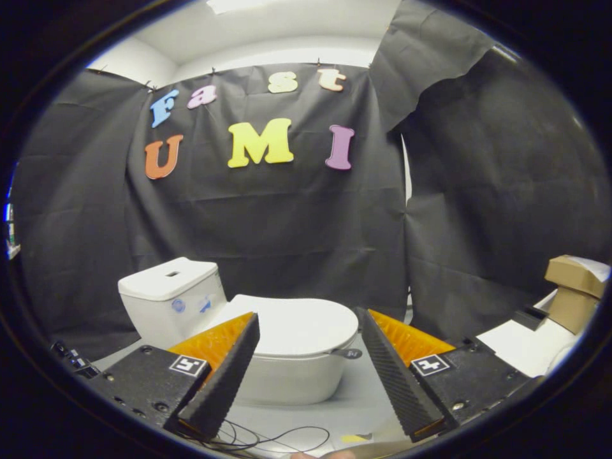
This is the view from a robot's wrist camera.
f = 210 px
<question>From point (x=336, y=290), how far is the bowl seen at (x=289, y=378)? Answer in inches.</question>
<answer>About 34.5 in</answer>
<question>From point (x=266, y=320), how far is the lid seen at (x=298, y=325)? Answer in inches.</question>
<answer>About 4.1 in</answer>
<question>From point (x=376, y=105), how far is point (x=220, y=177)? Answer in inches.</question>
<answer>About 43.7 in</answer>
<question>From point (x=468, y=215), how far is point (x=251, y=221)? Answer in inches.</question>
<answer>About 43.3 in</answer>
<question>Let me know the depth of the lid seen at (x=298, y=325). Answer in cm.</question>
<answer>About 53.2 cm</answer>
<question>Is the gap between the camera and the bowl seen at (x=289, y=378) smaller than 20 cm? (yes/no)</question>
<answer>No</answer>
